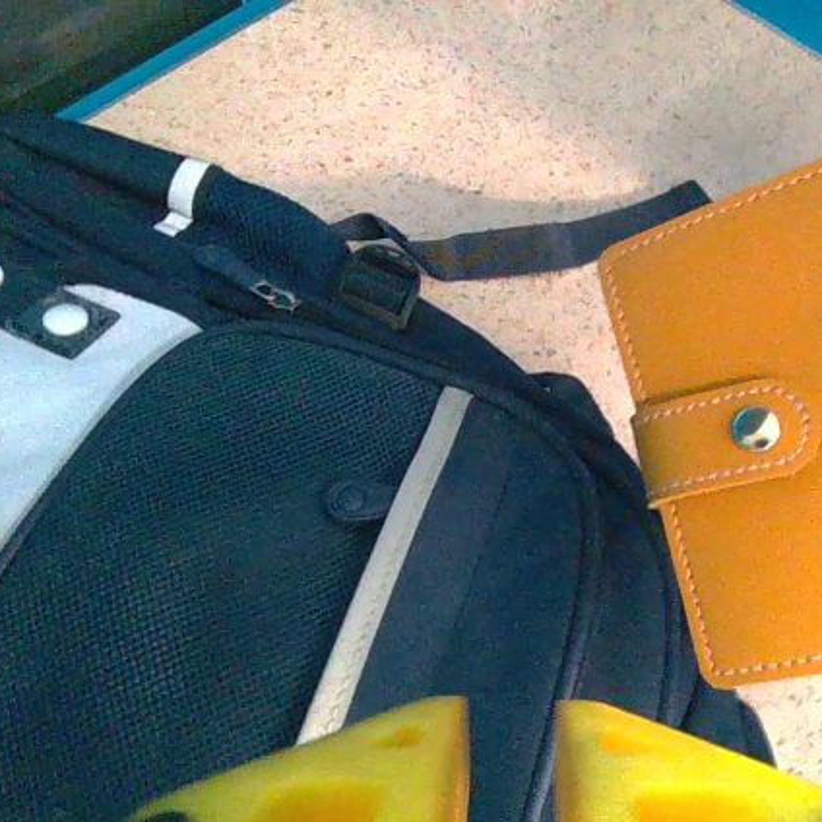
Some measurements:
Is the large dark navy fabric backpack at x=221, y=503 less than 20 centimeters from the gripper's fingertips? Yes
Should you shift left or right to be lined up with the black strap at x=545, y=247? Right
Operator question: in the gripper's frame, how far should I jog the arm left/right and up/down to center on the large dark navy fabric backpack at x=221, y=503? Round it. Left: 9 centimeters and down: 4 centimeters
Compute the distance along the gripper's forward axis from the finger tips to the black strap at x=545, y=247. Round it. 34 centimeters
